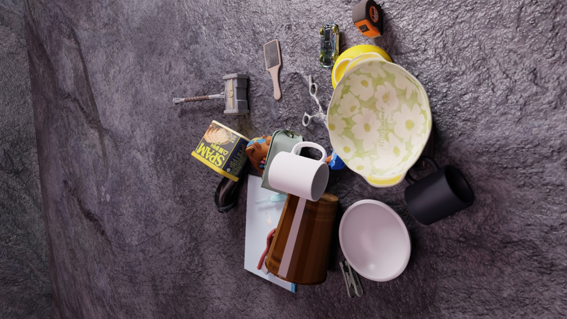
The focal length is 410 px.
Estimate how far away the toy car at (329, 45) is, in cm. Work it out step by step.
Opposite edges: (329, 22), (328, 68)
Physical size across the line of sight: about 9.0 cm
Apparent size = sqrt((329 - 328)^2 + (68 - 22)^2) = 46 px
Depth = focal length * physical size / apparent size = 410 * 9.0 / 46 = 80.2 cm
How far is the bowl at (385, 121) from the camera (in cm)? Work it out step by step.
Opposite edges: (378, 57), (378, 187)
Physical size across the line of sight: about 21.6 cm
Apparent size = 187 - 57 = 130 px
Depth = focal length * physical size / apparent size = 410 * 21.6 / 130 = 68.1 cm
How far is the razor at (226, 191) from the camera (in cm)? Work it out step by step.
Opposite edges: (242, 170), (219, 212)
Physical size across the line of sight: about 12.5 cm
Apparent size = sqrt((242 - 219)^2 + (212 - 170)^2) = 48 px
Depth = focal length * physical size / apparent size = 410 * 12.5 / 48 = 106.8 cm
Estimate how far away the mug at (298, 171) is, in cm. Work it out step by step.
Opposite edges: (268, 172), (329, 172)
Physical size across the line of sight: about 11.6 cm
Apparent size = 329 - 268 = 61 px
Depth = focal length * physical size / apparent size = 410 * 11.6 / 61 = 78.0 cm
